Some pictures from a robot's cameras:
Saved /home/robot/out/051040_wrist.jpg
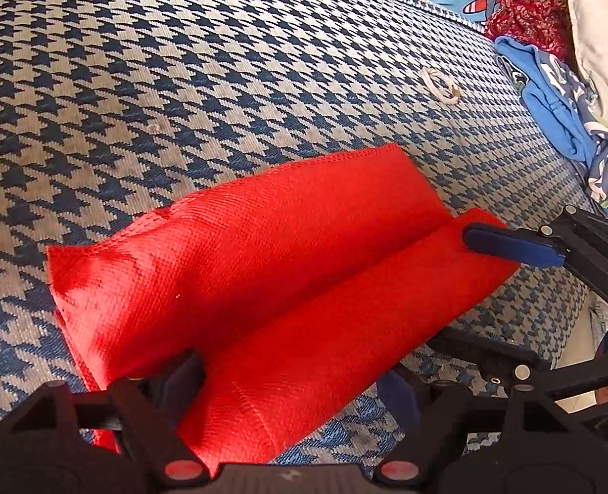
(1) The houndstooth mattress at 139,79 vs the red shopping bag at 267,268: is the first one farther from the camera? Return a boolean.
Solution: True
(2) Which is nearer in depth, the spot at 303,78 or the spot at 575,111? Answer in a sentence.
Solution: Between the spot at 303,78 and the spot at 575,111, the one closer to the camera is the spot at 303,78.
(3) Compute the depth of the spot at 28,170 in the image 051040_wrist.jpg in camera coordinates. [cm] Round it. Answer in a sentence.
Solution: From the lens, the spot at 28,170 in the image 051040_wrist.jpg is about 14 cm away.
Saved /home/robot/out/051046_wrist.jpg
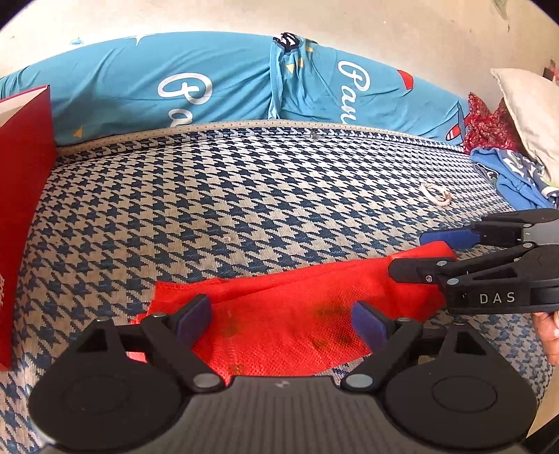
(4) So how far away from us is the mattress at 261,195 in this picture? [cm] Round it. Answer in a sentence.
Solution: In camera coordinates, the mattress at 261,195 has a depth of 27 cm.
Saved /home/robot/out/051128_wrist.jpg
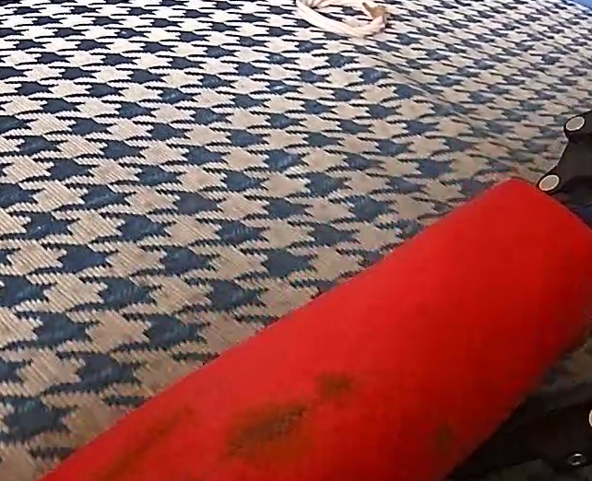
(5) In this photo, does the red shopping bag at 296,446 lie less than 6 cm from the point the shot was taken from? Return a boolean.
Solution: False
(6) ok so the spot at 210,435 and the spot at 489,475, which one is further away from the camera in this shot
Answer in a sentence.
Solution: Out of the spot at 210,435 and the spot at 489,475, the one further from the camera is the spot at 489,475.
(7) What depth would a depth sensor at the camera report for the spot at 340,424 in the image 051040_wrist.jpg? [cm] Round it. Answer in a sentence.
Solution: The picture puts the spot at 340,424 in the image 051040_wrist.jpg at a depth of 16 cm.
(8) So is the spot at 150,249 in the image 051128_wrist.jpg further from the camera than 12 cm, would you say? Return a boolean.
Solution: True
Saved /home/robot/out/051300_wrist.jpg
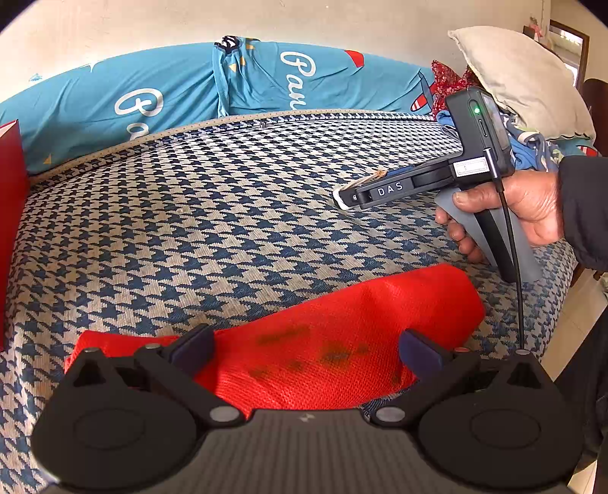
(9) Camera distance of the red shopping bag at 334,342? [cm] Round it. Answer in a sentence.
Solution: The distance from the camera to the red shopping bag at 334,342 is 14 cm.
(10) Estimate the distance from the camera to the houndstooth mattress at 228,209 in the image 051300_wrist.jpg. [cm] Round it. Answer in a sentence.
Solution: The depth of the houndstooth mattress at 228,209 in the image 051300_wrist.jpg is 27 cm.
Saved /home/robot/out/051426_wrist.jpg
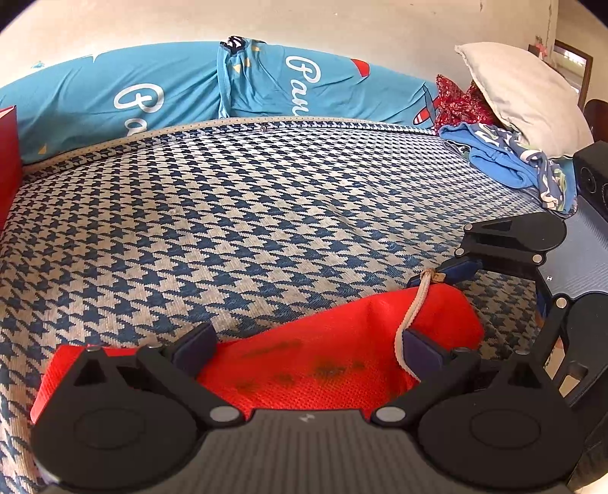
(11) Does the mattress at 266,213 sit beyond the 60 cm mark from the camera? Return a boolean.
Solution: False
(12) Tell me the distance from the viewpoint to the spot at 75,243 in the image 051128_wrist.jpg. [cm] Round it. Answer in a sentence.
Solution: Measured from the camera, the spot at 75,243 in the image 051128_wrist.jpg is 22 cm away.
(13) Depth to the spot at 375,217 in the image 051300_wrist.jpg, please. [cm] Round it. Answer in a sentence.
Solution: The range from the camera to the spot at 375,217 in the image 051300_wrist.jpg is 28 cm.
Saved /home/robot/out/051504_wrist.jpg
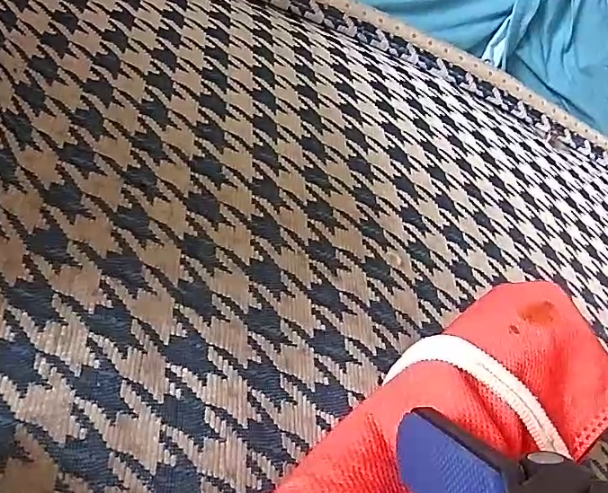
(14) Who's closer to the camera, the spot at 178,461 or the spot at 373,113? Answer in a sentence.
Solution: Between the spot at 178,461 and the spot at 373,113, the lens is nearest to the spot at 178,461.
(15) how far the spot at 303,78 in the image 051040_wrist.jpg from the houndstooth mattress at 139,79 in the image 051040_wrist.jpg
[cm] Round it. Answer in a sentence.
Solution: The straight-line distance between the spot at 303,78 in the image 051040_wrist.jpg and the houndstooth mattress at 139,79 in the image 051040_wrist.jpg is 12 cm.
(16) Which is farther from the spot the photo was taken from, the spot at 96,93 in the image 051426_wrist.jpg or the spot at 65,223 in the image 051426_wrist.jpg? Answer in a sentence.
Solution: Checking the spot at 96,93 in the image 051426_wrist.jpg against the spot at 65,223 in the image 051426_wrist.jpg, the farther from the camera turns out to be the spot at 96,93 in the image 051426_wrist.jpg.
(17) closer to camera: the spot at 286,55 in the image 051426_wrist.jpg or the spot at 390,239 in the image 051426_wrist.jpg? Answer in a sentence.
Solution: Of the spot at 286,55 in the image 051426_wrist.jpg and the spot at 390,239 in the image 051426_wrist.jpg, the camera is closer to the spot at 390,239 in the image 051426_wrist.jpg.
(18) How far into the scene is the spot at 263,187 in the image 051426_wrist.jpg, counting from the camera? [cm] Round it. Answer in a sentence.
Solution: The camera is separated from the spot at 263,187 in the image 051426_wrist.jpg by 29 cm.
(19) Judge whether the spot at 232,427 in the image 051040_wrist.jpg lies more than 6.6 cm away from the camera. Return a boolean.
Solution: True
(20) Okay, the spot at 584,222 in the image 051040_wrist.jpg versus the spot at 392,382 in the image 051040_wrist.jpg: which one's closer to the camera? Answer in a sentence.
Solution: Of the spot at 584,222 in the image 051040_wrist.jpg and the spot at 392,382 in the image 051040_wrist.jpg, the shallower in depth is the spot at 392,382 in the image 051040_wrist.jpg.
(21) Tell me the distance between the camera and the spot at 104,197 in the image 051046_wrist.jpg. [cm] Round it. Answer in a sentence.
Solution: The camera sees the spot at 104,197 in the image 051046_wrist.jpg at a depth of 23 cm.
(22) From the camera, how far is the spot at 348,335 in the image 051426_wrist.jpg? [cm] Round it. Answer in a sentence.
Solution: Relative to the camera, the spot at 348,335 in the image 051426_wrist.jpg sits at a depth of 14 cm.
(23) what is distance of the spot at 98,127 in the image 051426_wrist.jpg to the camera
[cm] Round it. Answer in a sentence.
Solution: From the lens, the spot at 98,127 in the image 051426_wrist.jpg is about 31 cm away.
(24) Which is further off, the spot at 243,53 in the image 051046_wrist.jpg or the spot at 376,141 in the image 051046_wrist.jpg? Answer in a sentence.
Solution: For the spot at 243,53 in the image 051046_wrist.jpg versus the spot at 376,141 in the image 051046_wrist.jpg, the deeper object is the spot at 376,141 in the image 051046_wrist.jpg.
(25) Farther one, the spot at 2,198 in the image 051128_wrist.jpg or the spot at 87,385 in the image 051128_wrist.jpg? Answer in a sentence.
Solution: Comparing how far the spot at 2,198 in the image 051128_wrist.jpg and the spot at 87,385 in the image 051128_wrist.jpg are from the camera, the farther is the spot at 2,198 in the image 051128_wrist.jpg.
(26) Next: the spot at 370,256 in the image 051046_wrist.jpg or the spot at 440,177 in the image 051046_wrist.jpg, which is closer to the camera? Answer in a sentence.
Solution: For the spot at 370,256 in the image 051046_wrist.jpg versus the spot at 440,177 in the image 051046_wrist.jpg, closer to the camera is the spot at 370,256 in the image 051046_wrist.jpg.
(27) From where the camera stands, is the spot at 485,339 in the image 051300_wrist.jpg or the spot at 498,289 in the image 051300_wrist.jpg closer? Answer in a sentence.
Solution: Between the spot at 498,289 in the image 051300_wrist.jpg and the spot at 485,339 in the image 051300_wrist.jpg, the nearer to the camera turns out to be the spot at 485,339 in the image 051300_wrist.jpg.
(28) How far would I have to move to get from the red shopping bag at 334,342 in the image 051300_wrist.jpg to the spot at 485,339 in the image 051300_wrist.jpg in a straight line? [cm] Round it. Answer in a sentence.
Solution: The distance of the red shopping bag at 334,342 in the image 051300_wrist.jpg from the spot at 485,339 in the image 051300_wrist.jpg is about 13 cm.
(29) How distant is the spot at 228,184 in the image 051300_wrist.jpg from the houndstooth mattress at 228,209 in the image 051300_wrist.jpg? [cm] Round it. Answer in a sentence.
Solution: As the crow flies, the houndstooth mattress at 228,209 in the image 051300_wrist.jpg to the spot at 228,184 in the image 051300_wrist.jpg is 5 cm.
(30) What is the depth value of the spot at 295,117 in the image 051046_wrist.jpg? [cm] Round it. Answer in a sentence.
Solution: The distance from the camera to the spot at 295,117 in the image 051046_wrist.jpg is 42 cm.
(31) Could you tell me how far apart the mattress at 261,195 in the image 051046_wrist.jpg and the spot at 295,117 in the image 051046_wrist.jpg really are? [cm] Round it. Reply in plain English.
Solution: Straight-line distance, the mattress at 261,195 in the image 051046_wrist.jpg to the spot at 295,117 in the image 051046_wrist.jpg: 23 cm.
